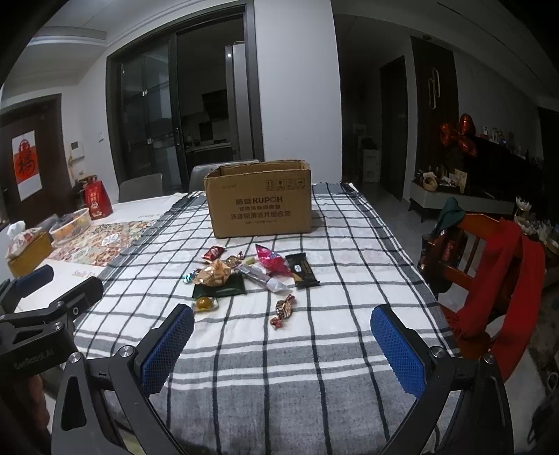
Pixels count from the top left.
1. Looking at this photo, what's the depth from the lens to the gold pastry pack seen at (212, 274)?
326 mm
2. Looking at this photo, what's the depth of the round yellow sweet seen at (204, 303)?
313 mm
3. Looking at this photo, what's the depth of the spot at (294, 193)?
458 mm
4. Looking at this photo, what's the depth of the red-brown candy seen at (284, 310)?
294 mm
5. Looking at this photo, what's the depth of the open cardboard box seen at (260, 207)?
473 mm
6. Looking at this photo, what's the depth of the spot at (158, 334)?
74 mm
